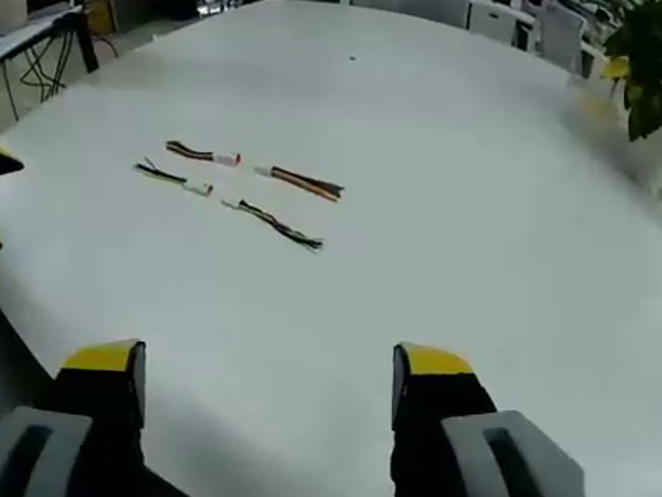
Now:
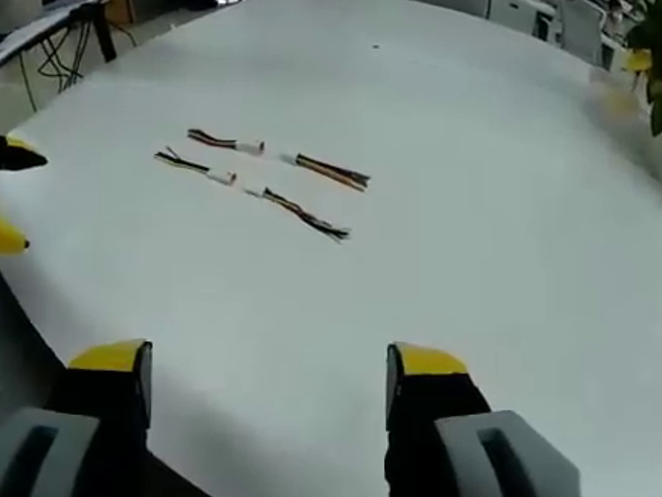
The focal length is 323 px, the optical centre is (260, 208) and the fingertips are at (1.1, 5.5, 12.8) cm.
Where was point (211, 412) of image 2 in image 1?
[205, 417]
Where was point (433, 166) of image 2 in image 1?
[409, 177]
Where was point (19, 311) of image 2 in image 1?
out of view
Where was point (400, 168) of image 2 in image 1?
[377, 178]
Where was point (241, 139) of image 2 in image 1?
[218, 151]
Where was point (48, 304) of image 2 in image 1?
[26, 308]
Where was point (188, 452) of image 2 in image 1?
[180, 457]
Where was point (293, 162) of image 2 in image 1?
[268, 174]
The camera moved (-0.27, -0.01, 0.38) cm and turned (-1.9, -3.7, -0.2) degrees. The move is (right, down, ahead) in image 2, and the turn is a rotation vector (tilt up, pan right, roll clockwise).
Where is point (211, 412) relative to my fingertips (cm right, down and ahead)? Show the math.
Match in image 1: (205, 417)
Lens distortion: too large to triangulate
Depth ~ 15.2 cm
Right of the camera ~ -2.7 cm
Down from the camera ~ 11.3 cm
Offset = (right, down, depth) - fingertips = (-2.7, 11.3, 15.2) - (1.1, 5.5, 12.8) = (-3.8, 5.8, 2.4) cm
Between the fingers? no
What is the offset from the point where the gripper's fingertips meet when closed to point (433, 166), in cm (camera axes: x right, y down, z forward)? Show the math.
Match in image 1: (409, 177)
Lens distortion: too large to triangulate
Depth ~ 26.7 cm
Right of the camera ~ 16.1 cm
Down from the camera ~ -3.9 cm
Offset = (right, down, depth) - fingertips = (16.1, -3.9, 26.7) - (1.1, 5.5, 12.8) = (15.0, -9.4, 13.9) cm
Between the fingers? no
